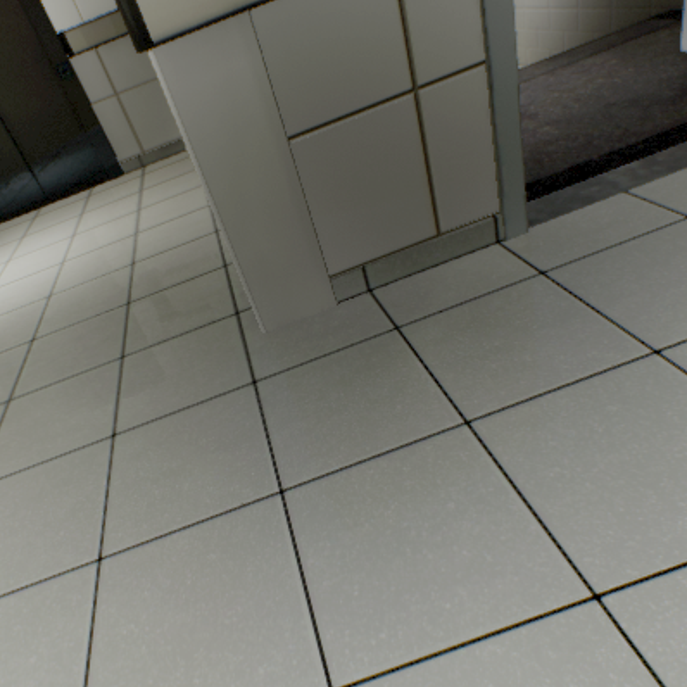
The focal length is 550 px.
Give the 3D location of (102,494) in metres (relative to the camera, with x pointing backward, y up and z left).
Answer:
(-1.53, -0.44, 0.71)

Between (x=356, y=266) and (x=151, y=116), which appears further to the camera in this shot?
(x=151, y=116)

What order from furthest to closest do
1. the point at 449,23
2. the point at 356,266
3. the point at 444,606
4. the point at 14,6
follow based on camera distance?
the point at 14,6 → the point at 356,266 → the point at 449,23 → the point at 444,606

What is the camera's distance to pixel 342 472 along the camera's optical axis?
1.39 meters

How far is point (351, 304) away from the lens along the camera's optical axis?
2.04m

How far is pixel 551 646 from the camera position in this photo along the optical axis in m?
0.97

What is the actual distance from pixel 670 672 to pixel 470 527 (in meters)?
0.39

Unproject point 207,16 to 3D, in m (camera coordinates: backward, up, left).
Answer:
(-1.47, 0.87, 0.37)

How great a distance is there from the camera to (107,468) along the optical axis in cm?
162

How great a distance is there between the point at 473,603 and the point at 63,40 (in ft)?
16.1

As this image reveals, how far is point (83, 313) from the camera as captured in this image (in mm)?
2617

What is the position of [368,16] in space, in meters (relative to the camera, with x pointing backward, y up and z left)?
(-1.64, 0.93, -0.06)

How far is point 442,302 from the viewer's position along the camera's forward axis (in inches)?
74.8

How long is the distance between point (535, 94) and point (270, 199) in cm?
230

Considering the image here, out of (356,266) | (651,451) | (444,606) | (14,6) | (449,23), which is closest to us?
(444,606)

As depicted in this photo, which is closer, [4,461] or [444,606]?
[444,606]

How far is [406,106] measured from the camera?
70.8 inches

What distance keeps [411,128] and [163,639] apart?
1.62m

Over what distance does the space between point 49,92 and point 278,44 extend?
12.7 ft

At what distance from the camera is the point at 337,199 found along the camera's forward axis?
1.88 metres

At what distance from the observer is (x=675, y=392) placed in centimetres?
136

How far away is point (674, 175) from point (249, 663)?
2.18 metres

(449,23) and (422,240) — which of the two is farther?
(422,240)
